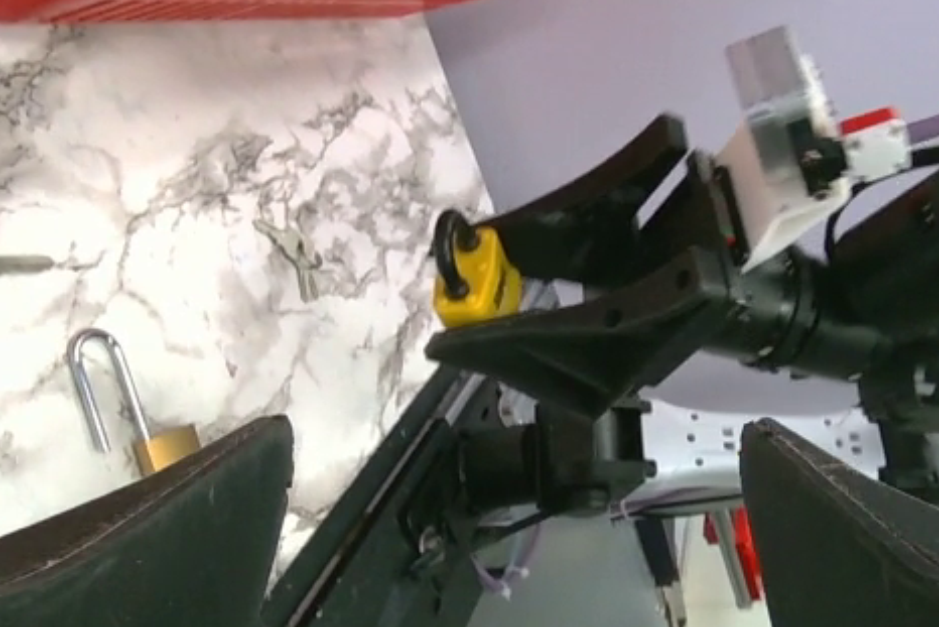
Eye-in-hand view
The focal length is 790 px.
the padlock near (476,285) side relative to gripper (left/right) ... Left
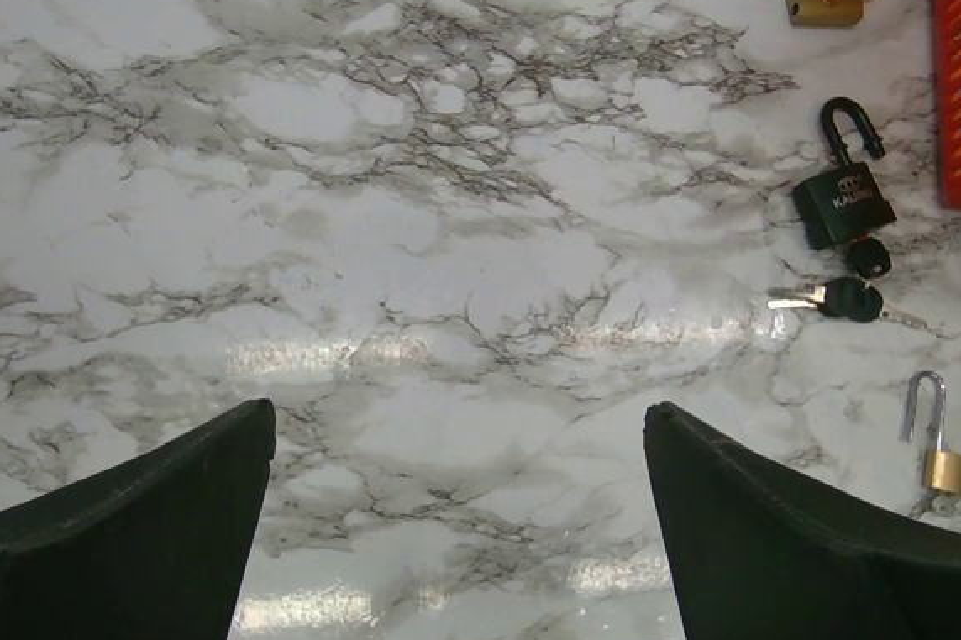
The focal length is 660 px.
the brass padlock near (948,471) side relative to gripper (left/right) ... Right
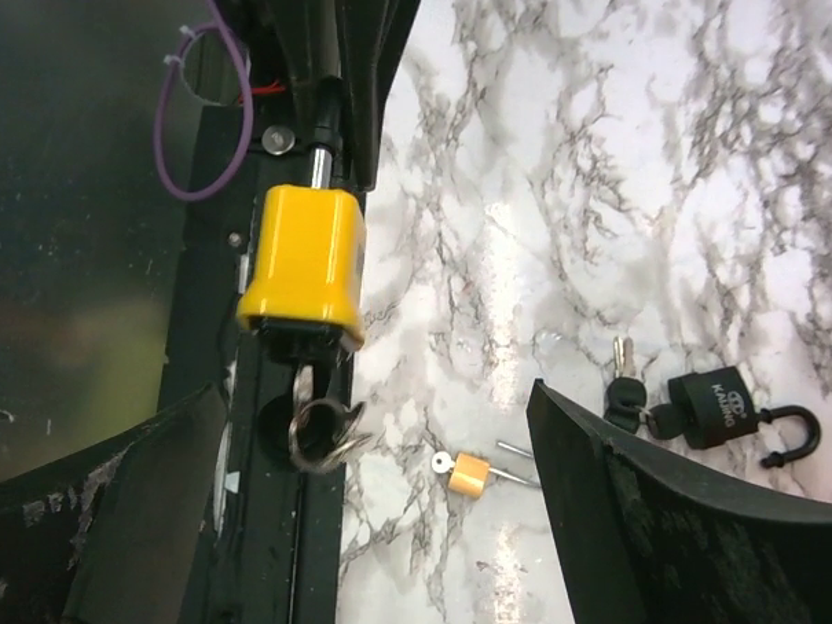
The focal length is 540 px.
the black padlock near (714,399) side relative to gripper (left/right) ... Right
